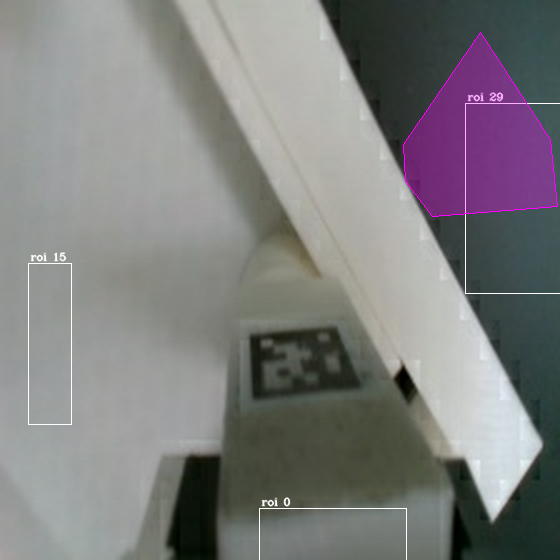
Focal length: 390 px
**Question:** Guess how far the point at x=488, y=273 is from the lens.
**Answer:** The estimated depth of the point at x=488, y=273 from the camera is 14.4 cm.

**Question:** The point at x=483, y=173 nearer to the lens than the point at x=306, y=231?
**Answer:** nope

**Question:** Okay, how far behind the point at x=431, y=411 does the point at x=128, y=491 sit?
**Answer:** The depth gap between the point at x=431, y=411 and the farther point at x=128, y=491 is 3.0 cm.

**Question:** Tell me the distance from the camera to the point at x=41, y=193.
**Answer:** The distance between the lens and the point at x=41, y=193 is 14.1 cm.

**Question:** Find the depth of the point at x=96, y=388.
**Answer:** From the lens, the point at x=96, y=388 is about 15.1 cm away.

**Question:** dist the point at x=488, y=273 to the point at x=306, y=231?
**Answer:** Going straight from the point at x=488, y=273 to the point at x=306, y=231 covers 7.4 cm.

